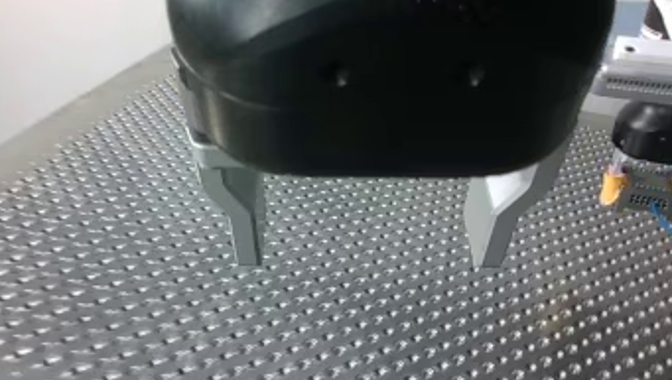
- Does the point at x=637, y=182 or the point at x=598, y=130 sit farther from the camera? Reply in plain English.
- My answer is the point at x=598, y=130.
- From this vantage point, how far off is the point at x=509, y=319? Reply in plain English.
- 0.457 meters.
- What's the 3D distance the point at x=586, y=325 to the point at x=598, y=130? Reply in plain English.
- About 0.427 meters.
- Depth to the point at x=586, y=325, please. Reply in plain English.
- Depth: 0.456 meters.
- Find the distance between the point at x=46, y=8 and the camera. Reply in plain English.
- About 1.526 meters.
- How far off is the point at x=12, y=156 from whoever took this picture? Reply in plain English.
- The depth is 0.563 meters.
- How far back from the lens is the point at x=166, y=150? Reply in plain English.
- Roughly 0.612 meters.
